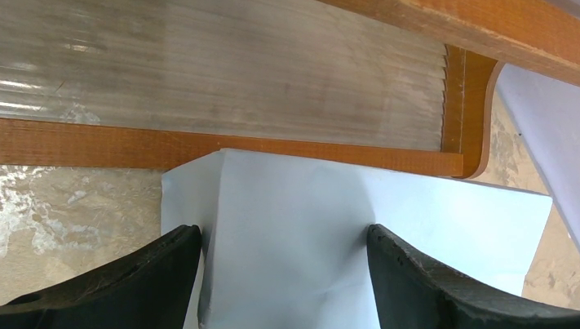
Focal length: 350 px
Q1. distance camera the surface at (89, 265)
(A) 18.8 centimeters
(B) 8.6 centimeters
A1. (A) 18.8 centimeters

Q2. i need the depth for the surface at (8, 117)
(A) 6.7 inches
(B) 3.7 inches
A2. (A) 6.7 inches

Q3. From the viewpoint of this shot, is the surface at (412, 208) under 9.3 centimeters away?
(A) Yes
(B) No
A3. (B) No

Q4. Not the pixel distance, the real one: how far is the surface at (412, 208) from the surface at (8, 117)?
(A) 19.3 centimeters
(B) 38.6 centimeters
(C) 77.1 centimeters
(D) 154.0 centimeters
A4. (A) 19.3 centimeters

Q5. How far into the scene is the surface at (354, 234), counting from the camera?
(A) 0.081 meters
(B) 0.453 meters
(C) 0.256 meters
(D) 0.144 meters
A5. (D) 0.144 meters

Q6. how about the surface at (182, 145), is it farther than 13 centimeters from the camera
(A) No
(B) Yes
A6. (B) Yes

